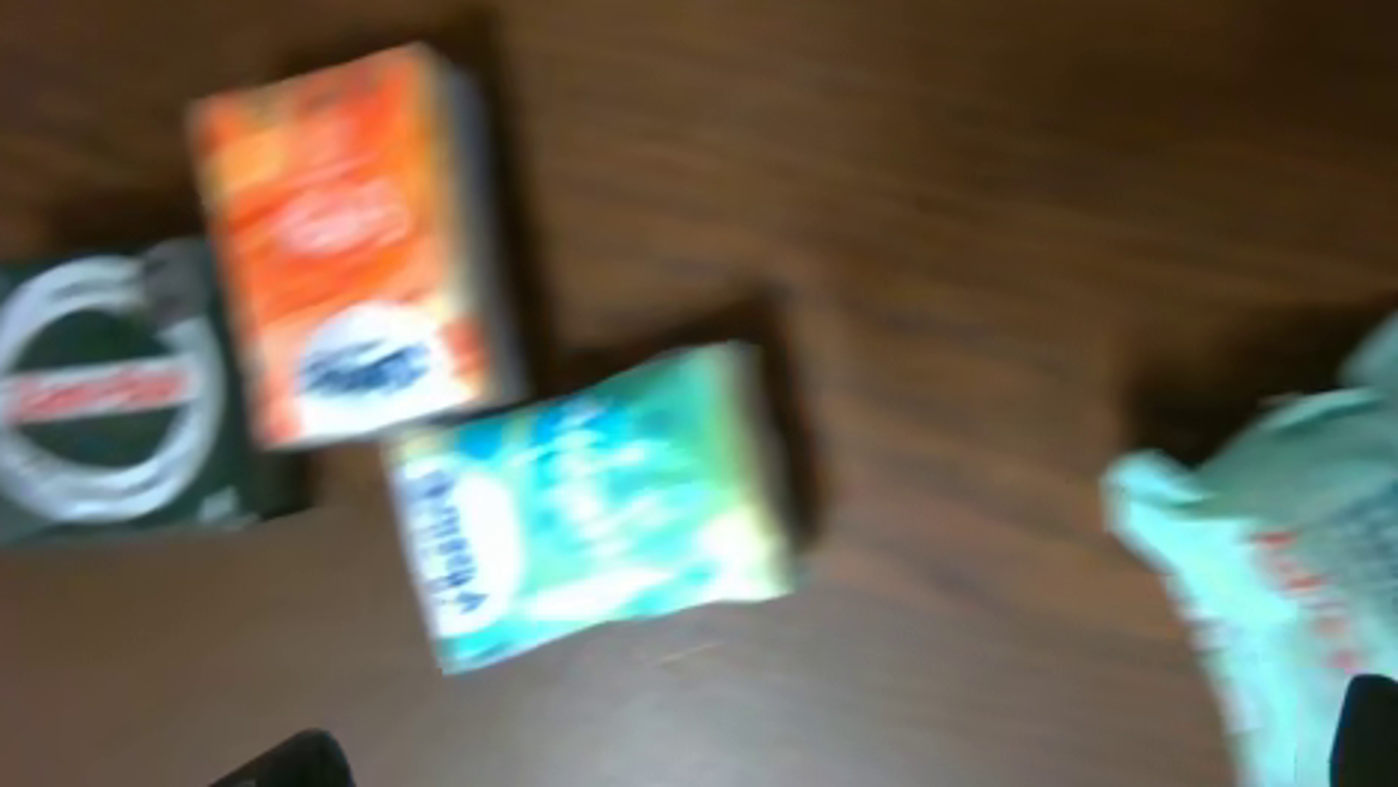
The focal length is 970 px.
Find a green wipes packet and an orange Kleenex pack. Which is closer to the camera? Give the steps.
Green wipes packet: pixel (1340, 547), depth: about 16.6 cm
Orange Kleenex pack: pixel (336, 149), depth: about 19.1 cm
Compare the depths: 16.6 < 19.1
Closer: green wipes packet
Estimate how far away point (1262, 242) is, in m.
0.202
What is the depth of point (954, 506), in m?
0.211
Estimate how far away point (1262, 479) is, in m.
0.174
